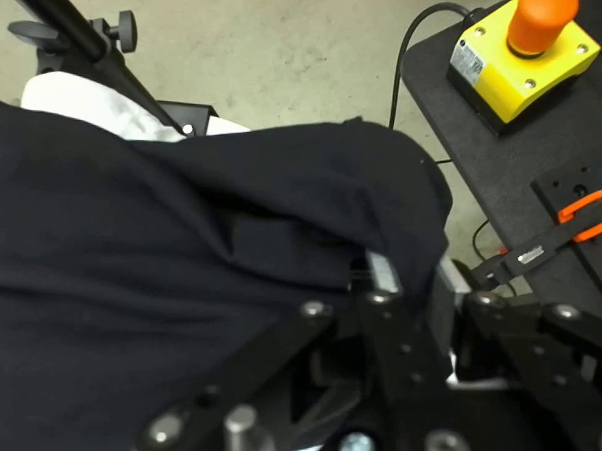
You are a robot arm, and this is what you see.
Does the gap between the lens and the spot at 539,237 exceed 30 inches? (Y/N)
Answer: N
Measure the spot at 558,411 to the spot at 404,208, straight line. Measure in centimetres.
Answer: 8.5
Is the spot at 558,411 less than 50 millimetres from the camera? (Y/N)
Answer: N
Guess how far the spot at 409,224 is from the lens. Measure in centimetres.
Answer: 15.1
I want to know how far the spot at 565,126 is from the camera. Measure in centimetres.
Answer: 45.4
